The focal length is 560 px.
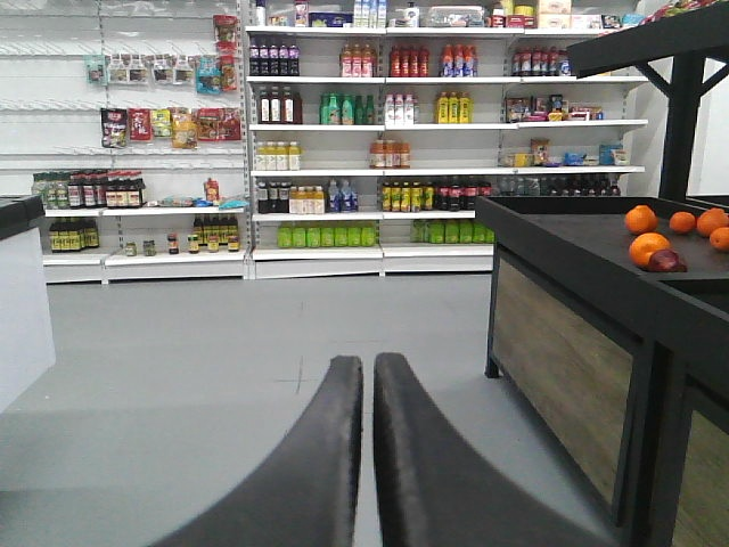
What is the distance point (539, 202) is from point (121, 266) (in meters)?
2.708

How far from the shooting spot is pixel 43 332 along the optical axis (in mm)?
1646

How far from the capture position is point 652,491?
1229 millimetres

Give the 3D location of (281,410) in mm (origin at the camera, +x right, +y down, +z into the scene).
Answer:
(-287, 566, 2053)

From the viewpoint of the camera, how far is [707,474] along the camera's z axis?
984 mm

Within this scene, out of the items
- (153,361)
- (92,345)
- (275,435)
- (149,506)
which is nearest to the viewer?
(149,506)

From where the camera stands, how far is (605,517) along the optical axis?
150.3 cm

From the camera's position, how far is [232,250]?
381.7cm

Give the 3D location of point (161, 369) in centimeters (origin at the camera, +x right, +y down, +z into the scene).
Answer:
(-84.5, 48.7, 240.4)

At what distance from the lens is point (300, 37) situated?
3738 mm

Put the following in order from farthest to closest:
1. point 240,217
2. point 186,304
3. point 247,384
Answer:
point 240,217, point 186,304, point 247,384

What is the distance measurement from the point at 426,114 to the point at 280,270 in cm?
148.1

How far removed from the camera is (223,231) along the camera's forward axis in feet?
12.584

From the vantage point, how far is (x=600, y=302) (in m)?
1.238

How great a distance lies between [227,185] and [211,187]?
0.111 metres

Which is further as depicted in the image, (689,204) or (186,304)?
(186,304)

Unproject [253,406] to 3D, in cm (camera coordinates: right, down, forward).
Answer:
(-39.7, 56.0, 209.1)

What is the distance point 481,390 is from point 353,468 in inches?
87.90

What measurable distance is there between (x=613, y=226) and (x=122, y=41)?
3.306 metres

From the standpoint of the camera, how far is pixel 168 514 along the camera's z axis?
1.519 meters

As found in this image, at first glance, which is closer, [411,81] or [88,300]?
[88,300]

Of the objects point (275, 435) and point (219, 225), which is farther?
point (219, 225)

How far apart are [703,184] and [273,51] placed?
2795mm
